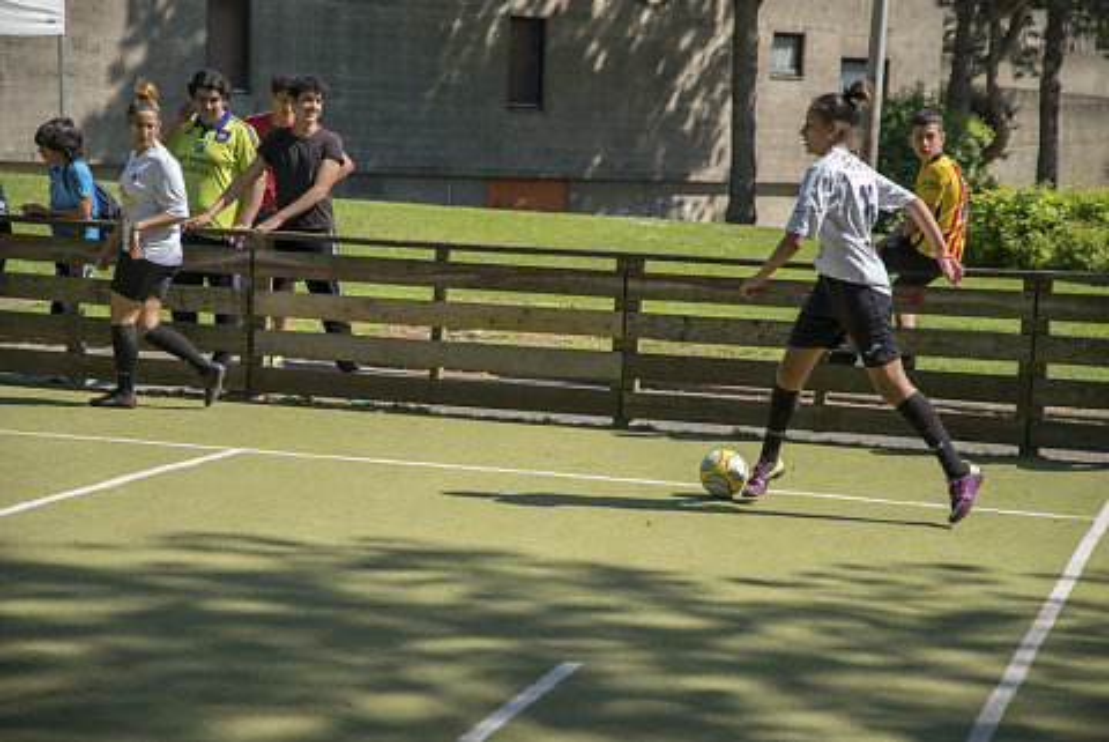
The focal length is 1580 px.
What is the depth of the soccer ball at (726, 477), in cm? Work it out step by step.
Edges: (723, 448), (723, 499)
Physical size ≈ 27.6 cm
Size in the image = 499 − 448 = 51 px
Distance = focal length × physical size ÷ size in the image = 1580 × 27.6 ÷ 51 = 855.1 cm
